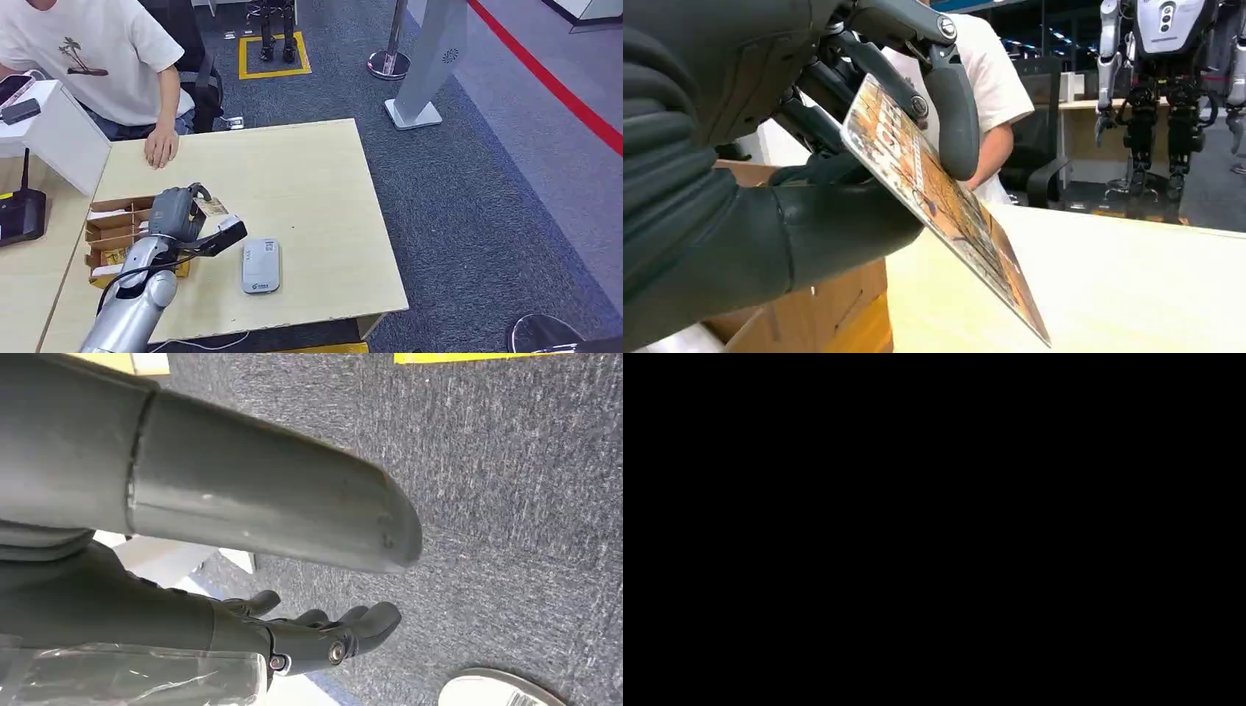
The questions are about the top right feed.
Prompt: distance camera the spot at 981,47
Give it in cm. Round it. Return JSON.
Response: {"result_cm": 75}

Prompt: Which of the spot at 1044,300 or the spot at 999,130 is the shorter distance from the camera? Return JSON.
Response: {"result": "spot at 1044,300"}

Prompt: Tell me the distance between the camera and the spot at 992,143. Give it in cm. Round it. Return JSON.
Response: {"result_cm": 78}

Prompt: what is distance between the spot at 1044,300 and the spot at 971,54
Give it in cm. Round it. Return JSON.
Response: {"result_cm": 61}

Prompt: Kindly provide the distance between the spot at 999,130 and the spot at 993,156. Give it in cm. Round it. Return JSON.
Response: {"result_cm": 7}

Prompt: The spot at 971,54 closer than 100 cm to the lens? Return JSON.
Response: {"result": true}

Prompt: What's the depth of the spot at 993,156 in this frame? Give it in cm. Round it. Return JSON.
Response: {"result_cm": 78}

